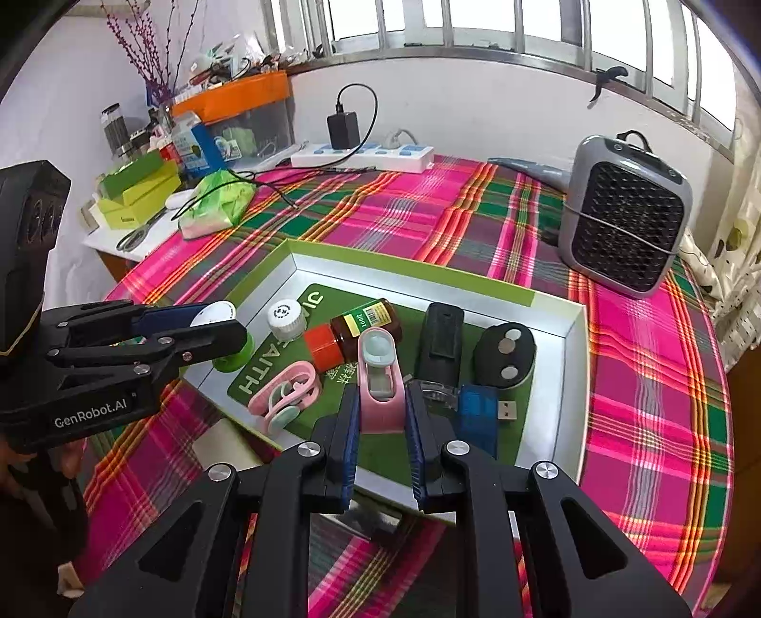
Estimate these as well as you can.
Input: With x set to the white-capped bottle at (286,319)'s center column, would img[:, :x] contain the black fob at (507,347)'s center?
Output: No.
Input: If things can only be pushed rightward in the camera's view, which of the red cap at (323,347) or the black fob at (507,347) should be pushed to widen the gap between them?
Output: The black fob.
Input: If someone looked at this image through the back of the sheet, on which side of the white-capped bottle at (286,319) would they see the blue USB stick at (481,414), left or right?
Output: Left.
